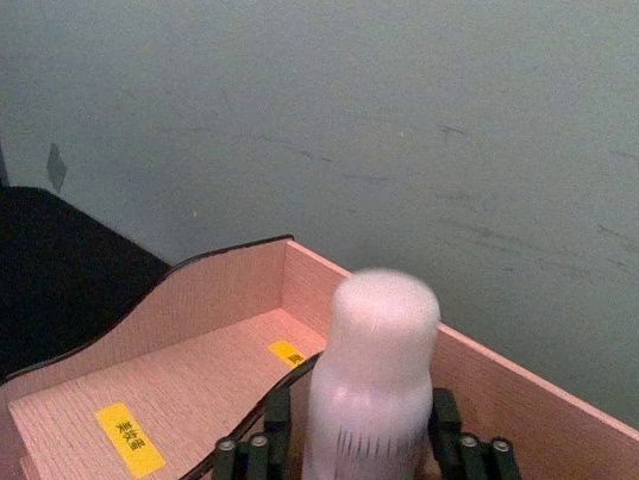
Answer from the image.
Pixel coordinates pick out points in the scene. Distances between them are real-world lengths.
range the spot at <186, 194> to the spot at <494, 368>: 15.7 in
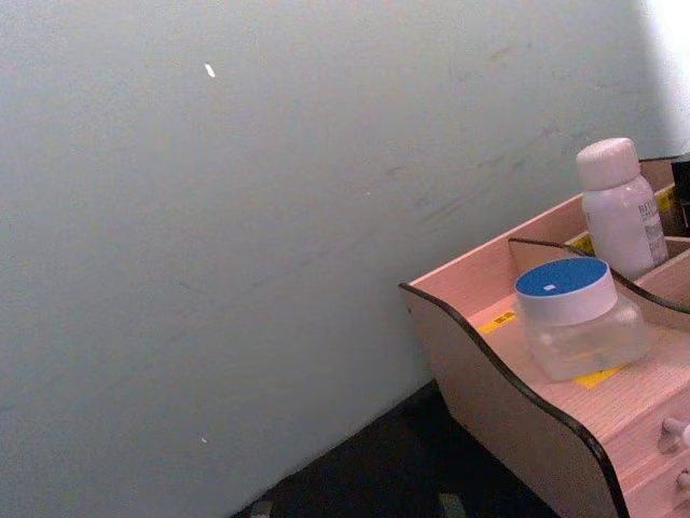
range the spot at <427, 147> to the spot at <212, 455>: 15.6 in
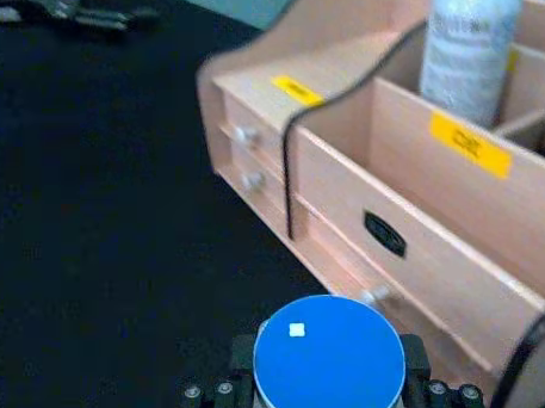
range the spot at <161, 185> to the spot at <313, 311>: 10.5 in
